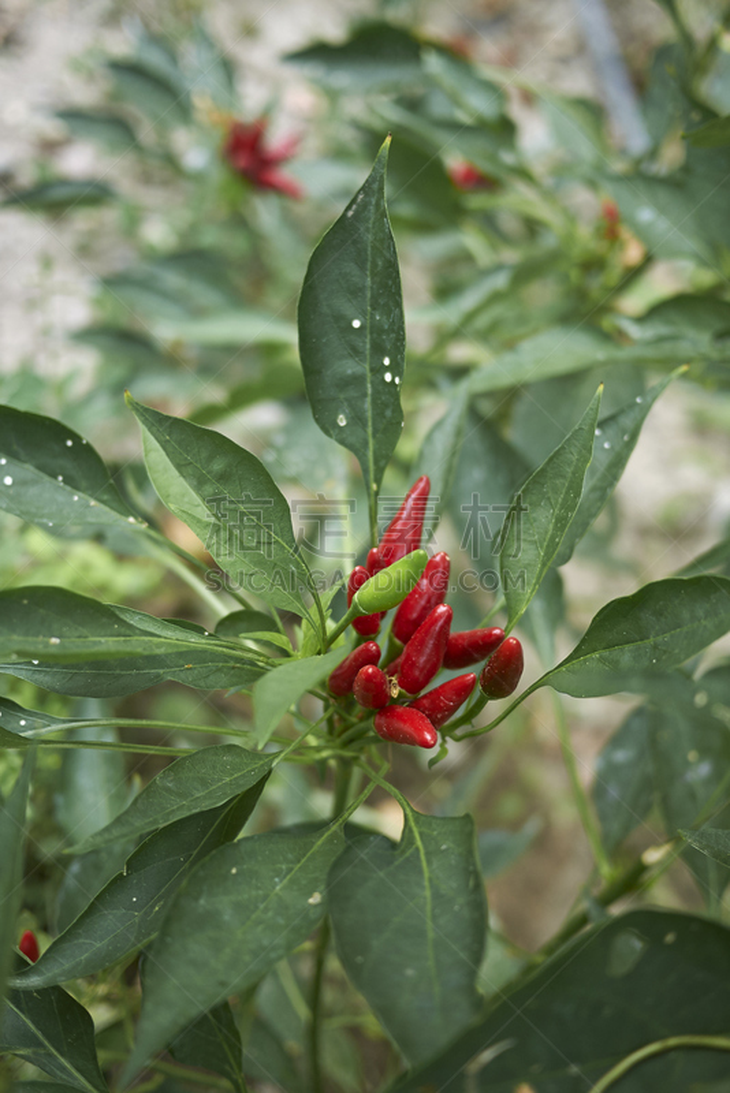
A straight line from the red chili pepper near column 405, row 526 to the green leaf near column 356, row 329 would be 4.6 cm long.
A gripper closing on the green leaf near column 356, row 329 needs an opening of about 2.3 cm.
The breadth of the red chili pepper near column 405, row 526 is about 0.7 cm.
